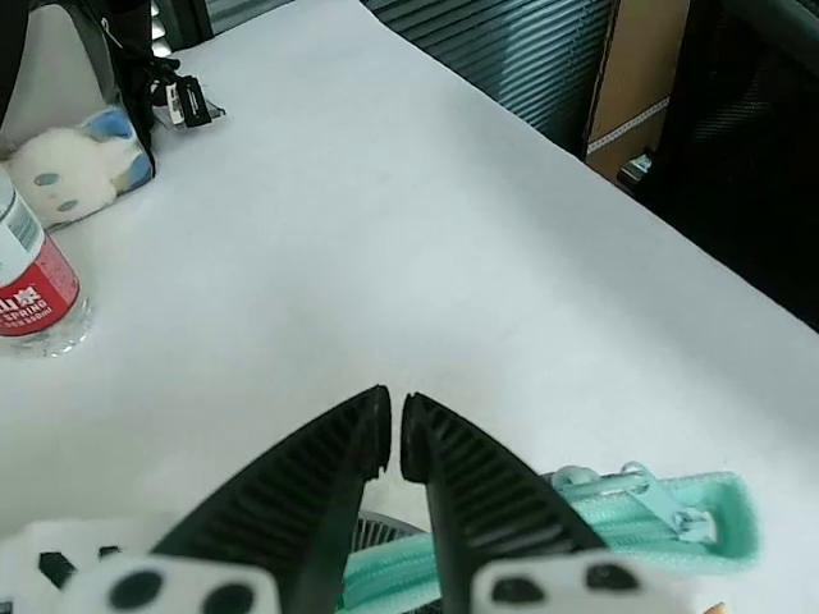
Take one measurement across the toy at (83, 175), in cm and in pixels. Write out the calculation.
Real span ≈ 7.0 cm
Edge pixels: (59, 128), (101, 208)
Apparent span = √((101 - 59)² + (208 - 128)²) = 90 px
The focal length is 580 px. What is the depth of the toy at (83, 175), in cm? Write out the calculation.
Distance from the camera = focal length · real span / apparent span = 580 · 7.0 / 90 = 45.1 cm
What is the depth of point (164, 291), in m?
0.428
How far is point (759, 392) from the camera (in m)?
0.406
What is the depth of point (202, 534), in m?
0.084
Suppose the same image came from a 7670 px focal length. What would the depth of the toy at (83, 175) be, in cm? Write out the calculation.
Distance from the camera = focal length · real span / apparent span = 7670 · 7.0 / 90 = 596.6 cm
